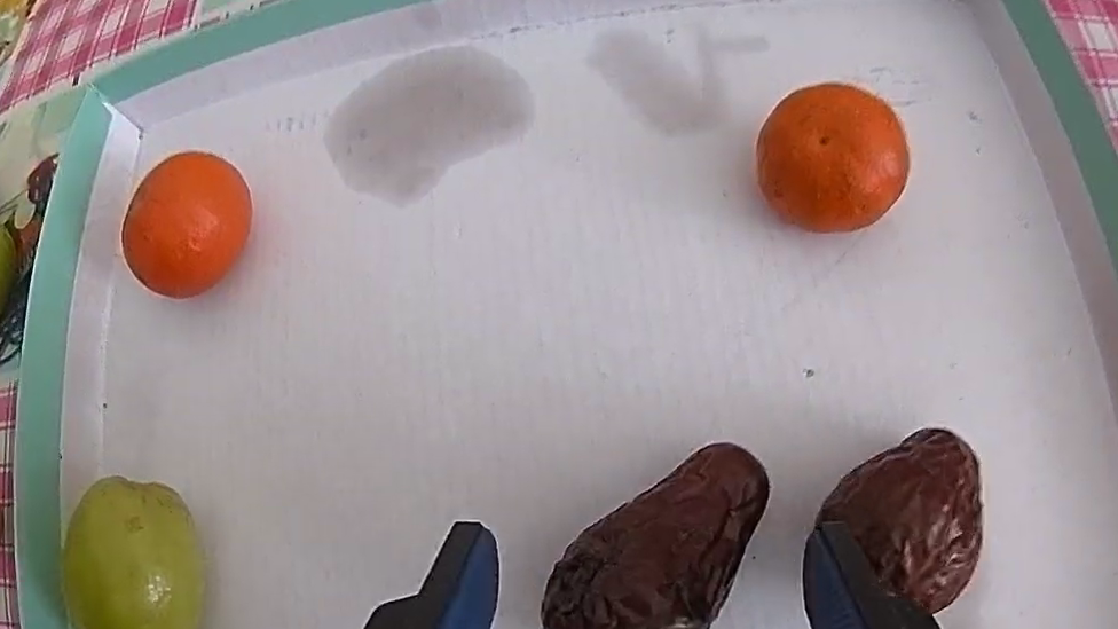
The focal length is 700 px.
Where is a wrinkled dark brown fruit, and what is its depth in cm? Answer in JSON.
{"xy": [638, 587], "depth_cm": 12.0}
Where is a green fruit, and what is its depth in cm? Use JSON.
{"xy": [130, 541], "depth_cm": 11.9}
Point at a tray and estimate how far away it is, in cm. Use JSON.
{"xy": [505, 333], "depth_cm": 16.3}
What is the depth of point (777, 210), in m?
0.16
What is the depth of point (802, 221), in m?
0.16
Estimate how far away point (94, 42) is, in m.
0.20
